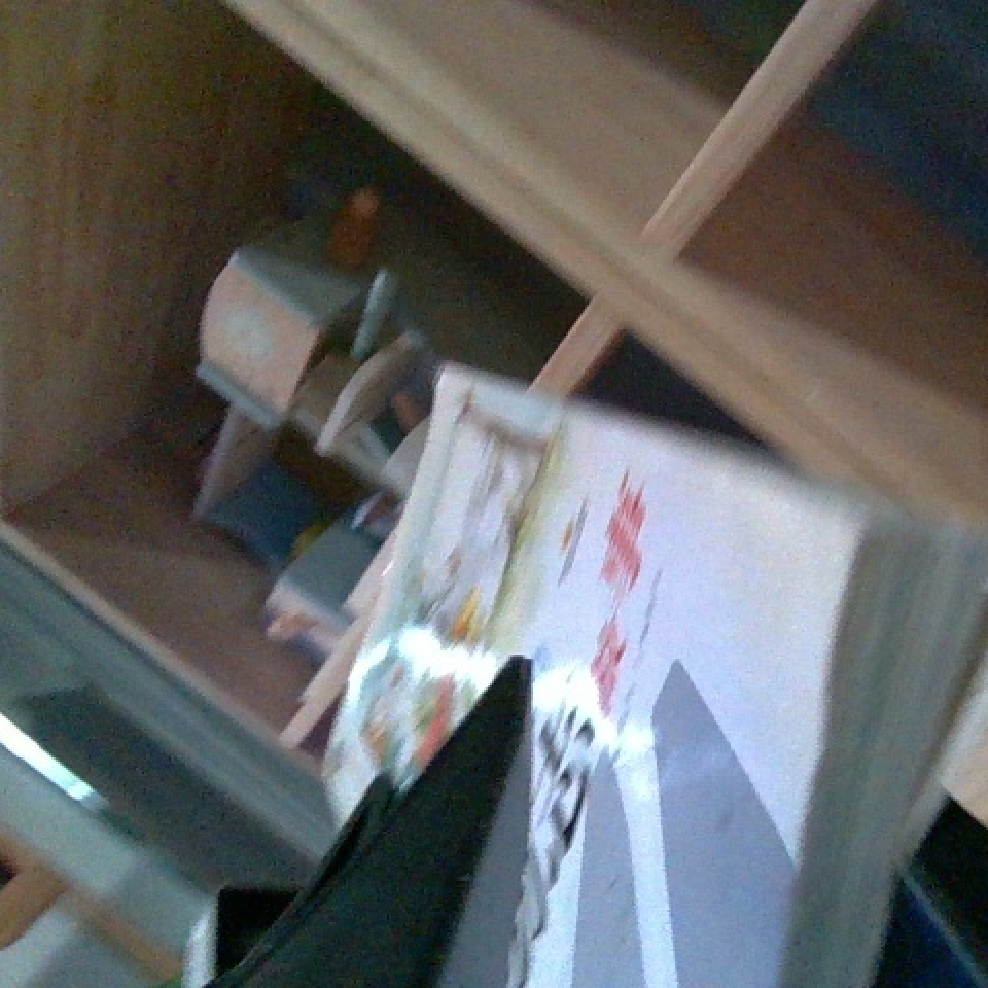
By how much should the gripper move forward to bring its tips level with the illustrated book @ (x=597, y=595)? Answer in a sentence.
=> The along-axis distance from the fingertips to the illustrated book @ (x=597, y=595) works out to 1.0 in.
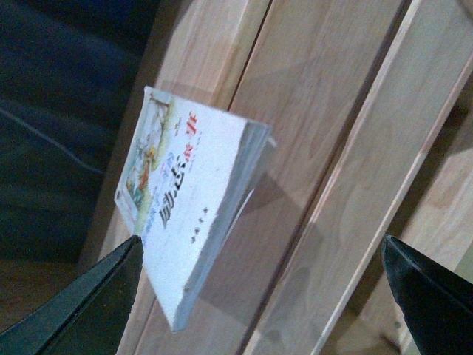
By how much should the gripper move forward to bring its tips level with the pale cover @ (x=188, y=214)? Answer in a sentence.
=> The along-axis distance from the fingertips to the pale cover @ (x=188, y=214) works out to 3.2 in.
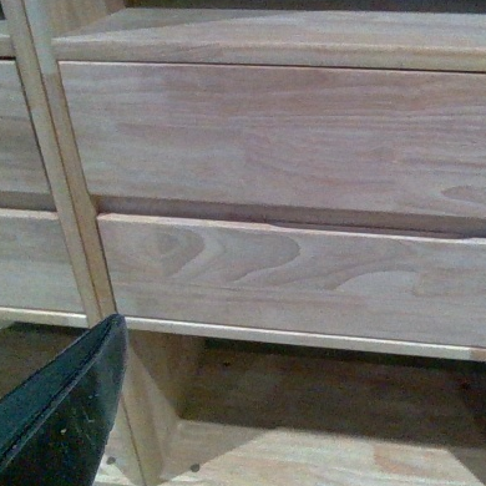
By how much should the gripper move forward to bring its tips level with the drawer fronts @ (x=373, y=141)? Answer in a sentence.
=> The along-axis distance from the fingertips to the drawer fronts @ (x=373, y=141) works out to 12.8 in.
